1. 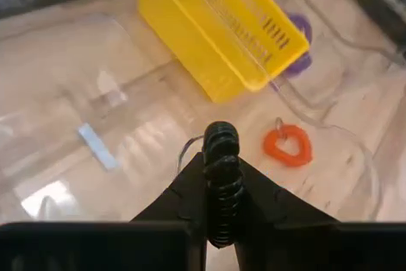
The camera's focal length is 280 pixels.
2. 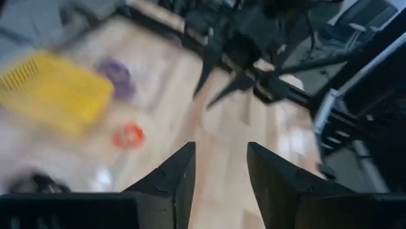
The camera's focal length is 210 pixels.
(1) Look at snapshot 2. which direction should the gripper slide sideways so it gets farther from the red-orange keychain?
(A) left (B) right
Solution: B
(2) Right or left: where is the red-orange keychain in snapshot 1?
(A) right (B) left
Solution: A
